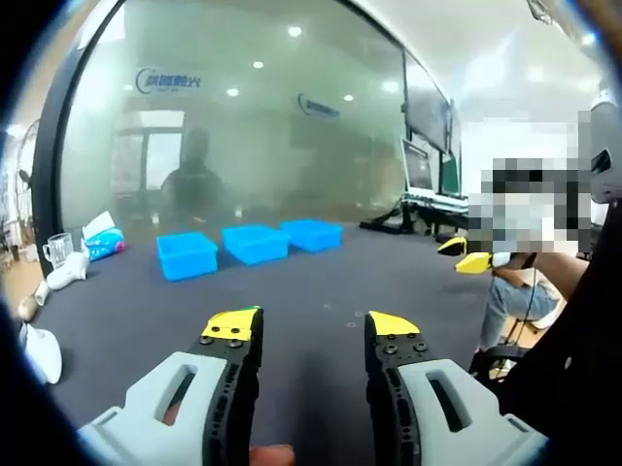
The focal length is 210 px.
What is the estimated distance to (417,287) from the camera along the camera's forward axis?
12.79 inches

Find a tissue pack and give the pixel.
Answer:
(103, 239)

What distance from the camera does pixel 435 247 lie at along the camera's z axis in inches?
22.69

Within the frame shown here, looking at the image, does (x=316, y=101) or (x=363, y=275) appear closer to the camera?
(x=363, y=275)

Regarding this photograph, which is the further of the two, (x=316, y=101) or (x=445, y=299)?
(x=316, y=101)

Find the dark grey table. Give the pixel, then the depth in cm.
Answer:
(311,282), 35.3 cm

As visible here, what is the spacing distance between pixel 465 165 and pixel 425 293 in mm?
2148

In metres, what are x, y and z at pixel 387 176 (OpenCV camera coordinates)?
(0.432, -0.305, 1.208)

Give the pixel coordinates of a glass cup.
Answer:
(56, 252)

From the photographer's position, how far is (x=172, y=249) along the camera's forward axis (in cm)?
40.7

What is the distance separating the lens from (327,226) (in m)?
0.62

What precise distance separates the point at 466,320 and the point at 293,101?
0.87 metres

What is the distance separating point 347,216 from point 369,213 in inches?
7.56

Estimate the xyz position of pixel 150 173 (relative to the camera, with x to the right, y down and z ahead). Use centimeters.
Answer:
(-50.1, -15.5, 45.0)

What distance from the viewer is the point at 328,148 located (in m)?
0.88

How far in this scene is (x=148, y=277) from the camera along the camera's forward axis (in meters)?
0.29

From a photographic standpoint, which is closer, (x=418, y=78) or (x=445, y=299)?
(x=445, y=299)

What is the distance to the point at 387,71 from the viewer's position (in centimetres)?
107.7

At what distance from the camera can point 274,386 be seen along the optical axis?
0.443 ft

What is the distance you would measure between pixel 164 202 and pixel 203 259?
0.33m
